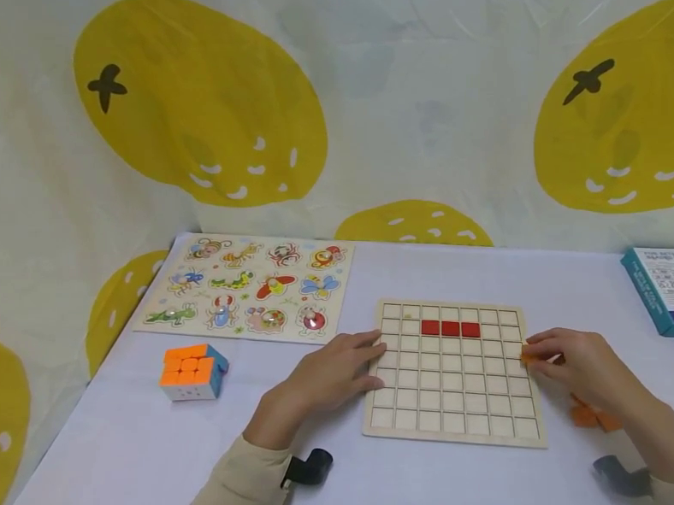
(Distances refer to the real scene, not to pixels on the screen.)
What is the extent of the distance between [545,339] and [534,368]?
0.059 m

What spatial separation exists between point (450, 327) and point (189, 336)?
0.380 meters

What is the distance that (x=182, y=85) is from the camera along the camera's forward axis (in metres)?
0.548

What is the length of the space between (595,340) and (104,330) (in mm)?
653

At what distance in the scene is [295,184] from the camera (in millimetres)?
645

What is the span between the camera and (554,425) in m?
0.454

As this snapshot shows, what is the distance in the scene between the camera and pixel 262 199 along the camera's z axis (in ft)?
2.248

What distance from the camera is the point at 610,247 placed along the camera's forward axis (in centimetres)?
63.3

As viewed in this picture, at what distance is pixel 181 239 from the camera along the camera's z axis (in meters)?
0.766

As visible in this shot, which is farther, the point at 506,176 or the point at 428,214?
the point at 428,214

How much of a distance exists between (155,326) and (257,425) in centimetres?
29.7

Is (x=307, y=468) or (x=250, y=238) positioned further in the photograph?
(x=250, y=238)

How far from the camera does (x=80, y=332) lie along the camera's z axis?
0.578 meters

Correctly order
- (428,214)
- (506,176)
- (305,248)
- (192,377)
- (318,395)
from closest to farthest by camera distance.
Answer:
(318,395)
(192,377)
(506,176)
(428,214)
(305,248)

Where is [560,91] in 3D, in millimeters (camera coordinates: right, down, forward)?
(268, -215, 454)

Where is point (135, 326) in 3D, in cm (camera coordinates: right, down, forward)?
(-29.6, 12.3, 63.9)

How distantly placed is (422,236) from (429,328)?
7.48 inches

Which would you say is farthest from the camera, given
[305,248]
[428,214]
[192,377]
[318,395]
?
[305,248]

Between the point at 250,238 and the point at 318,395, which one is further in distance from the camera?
the point at 250,238

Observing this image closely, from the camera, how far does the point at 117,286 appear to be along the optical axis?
64.2 centimetres

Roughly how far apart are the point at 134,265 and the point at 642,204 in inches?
31.35

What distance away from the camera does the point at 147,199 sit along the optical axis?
66.5 centimetres

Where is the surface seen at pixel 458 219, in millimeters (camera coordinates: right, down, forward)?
(201, -61, 641)
